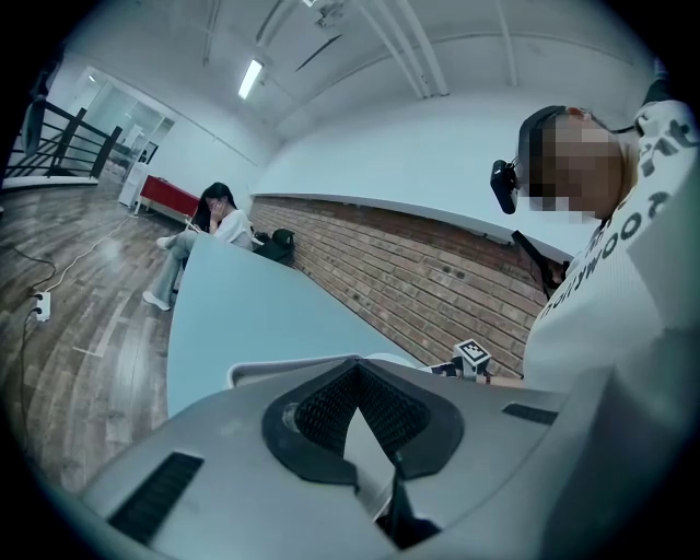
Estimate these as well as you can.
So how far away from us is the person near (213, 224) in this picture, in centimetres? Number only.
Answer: 92.0
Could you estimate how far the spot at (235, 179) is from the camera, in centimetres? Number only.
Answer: 289.4
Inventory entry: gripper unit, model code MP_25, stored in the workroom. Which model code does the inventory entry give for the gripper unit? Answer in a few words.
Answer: MP_25
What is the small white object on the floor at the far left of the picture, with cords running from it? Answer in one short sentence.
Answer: It is a white power strip.
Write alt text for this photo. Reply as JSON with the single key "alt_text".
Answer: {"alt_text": "Fisheye view over a gripper in a white room with a low brick wall, a pale blue table, one person close by on the right and another seated in the background."}
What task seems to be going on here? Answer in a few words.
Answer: Operating or testing a gripper device
